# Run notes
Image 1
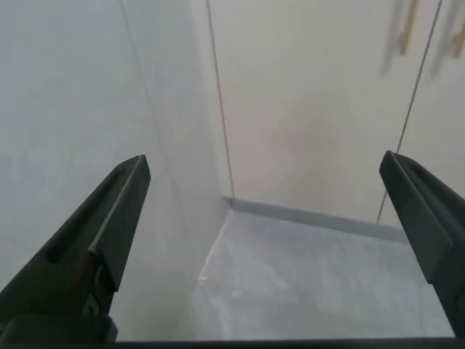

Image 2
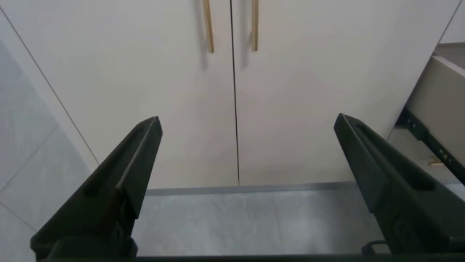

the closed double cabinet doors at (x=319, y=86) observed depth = 51.0 centimetres
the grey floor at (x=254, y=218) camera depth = 76.9 centimetres
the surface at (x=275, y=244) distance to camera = 70.3 centimetres
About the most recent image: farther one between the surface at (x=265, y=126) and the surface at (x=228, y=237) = The surface at (x=228, y=237)
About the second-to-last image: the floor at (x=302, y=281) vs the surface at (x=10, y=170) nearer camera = The surface at (x=10, y=170)
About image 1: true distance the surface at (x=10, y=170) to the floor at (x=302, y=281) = 68.6 centimetres
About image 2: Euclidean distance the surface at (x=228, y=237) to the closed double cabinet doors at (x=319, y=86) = 50.9 centimetres
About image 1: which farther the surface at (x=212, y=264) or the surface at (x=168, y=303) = The surface at (x=212, y=264)
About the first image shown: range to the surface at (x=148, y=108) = 55.3 centimetres
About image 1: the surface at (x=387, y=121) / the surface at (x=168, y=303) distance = 60.7 centimetres
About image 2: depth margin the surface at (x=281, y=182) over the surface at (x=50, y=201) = 20.2 centimetres
